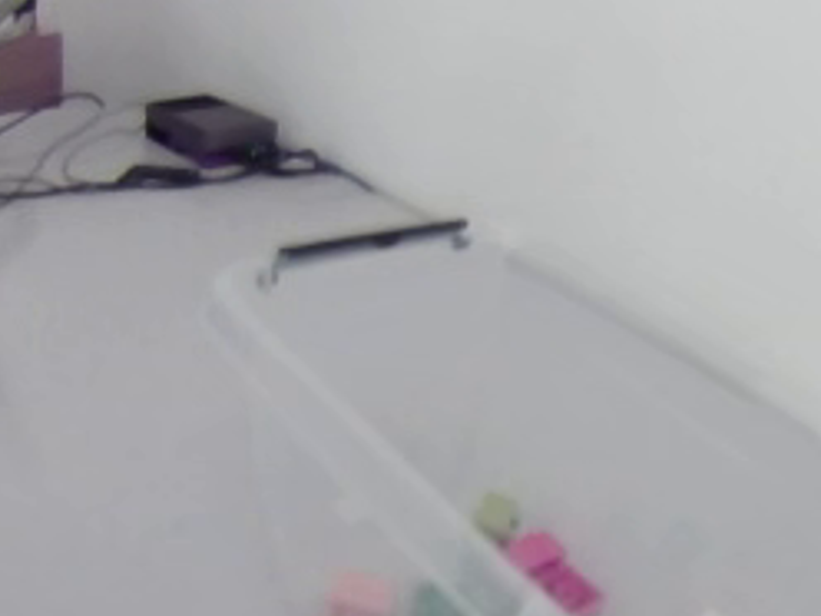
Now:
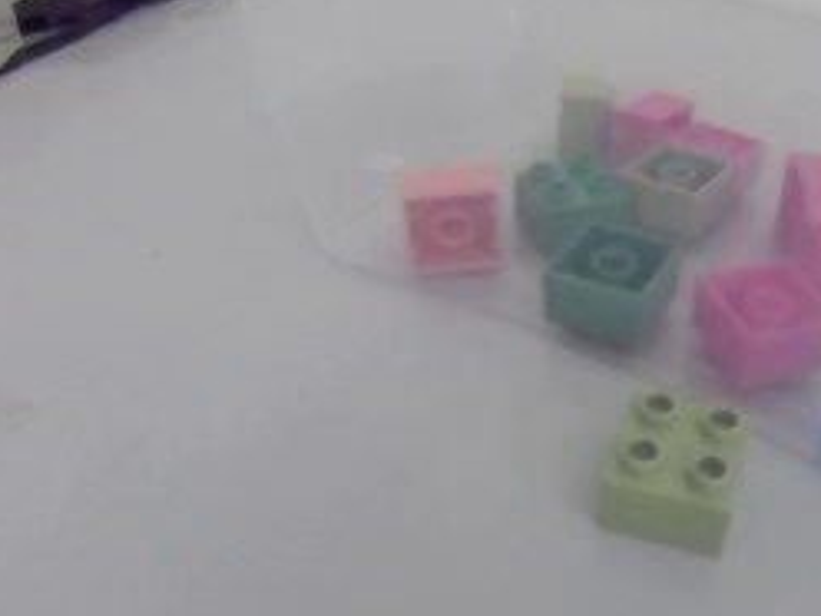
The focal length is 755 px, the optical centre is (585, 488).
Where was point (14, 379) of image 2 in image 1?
[60, 588]
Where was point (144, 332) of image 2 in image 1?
[152, 600]
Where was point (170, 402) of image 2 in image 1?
out of view
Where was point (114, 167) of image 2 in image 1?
[167, 404]
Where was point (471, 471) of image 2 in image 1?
out of view
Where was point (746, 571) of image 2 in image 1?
out of view
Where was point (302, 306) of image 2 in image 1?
out of view
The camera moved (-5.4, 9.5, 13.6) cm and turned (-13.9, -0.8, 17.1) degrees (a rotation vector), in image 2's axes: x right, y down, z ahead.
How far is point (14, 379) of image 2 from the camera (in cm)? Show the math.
Match in image 1: (60, 588)
Lens distortion: too large to triangulate
Depth ≈ 22.2 cm
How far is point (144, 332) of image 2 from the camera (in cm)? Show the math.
Match in image 1: (152, 600)
Lens distortion: too large to triangulate
Depth ≈ 23.6 cm
